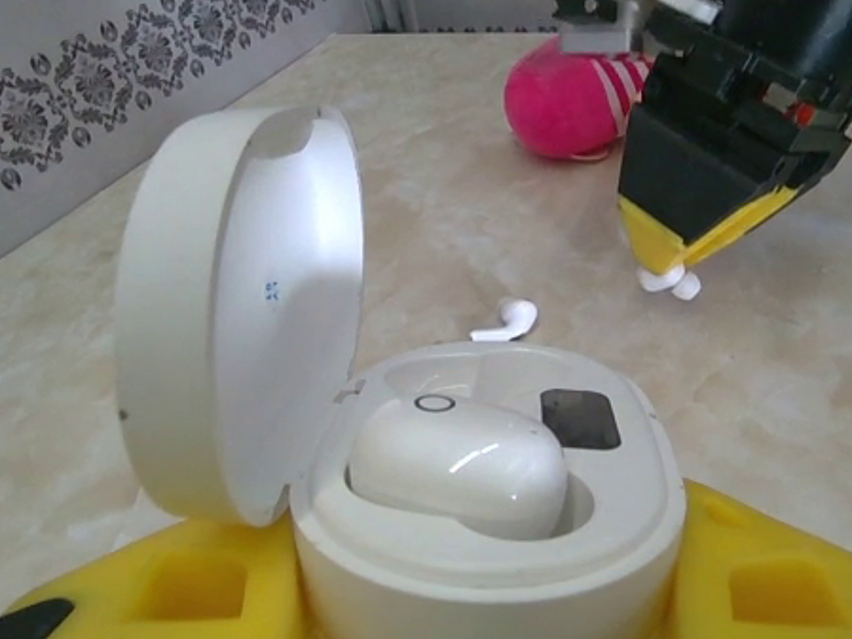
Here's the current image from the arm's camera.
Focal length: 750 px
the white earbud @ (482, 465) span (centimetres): 2
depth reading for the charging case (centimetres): 7
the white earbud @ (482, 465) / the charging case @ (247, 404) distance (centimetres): 2
